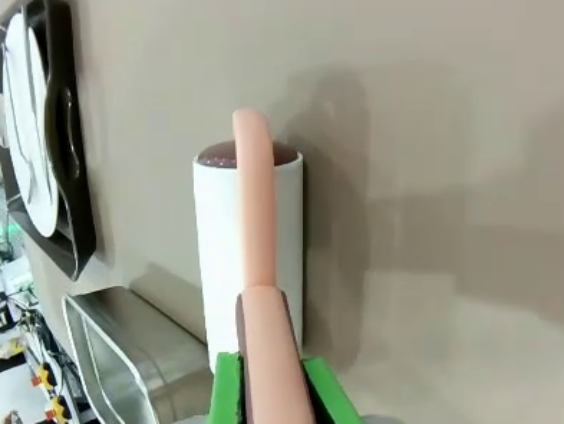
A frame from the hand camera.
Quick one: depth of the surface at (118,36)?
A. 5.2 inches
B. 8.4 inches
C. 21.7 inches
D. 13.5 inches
D. 13.5 inches
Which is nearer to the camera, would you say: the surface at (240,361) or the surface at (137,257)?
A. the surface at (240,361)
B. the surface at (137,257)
A. the surface at (240,361)
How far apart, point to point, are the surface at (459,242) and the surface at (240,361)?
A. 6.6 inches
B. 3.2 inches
B. 3.2 inches
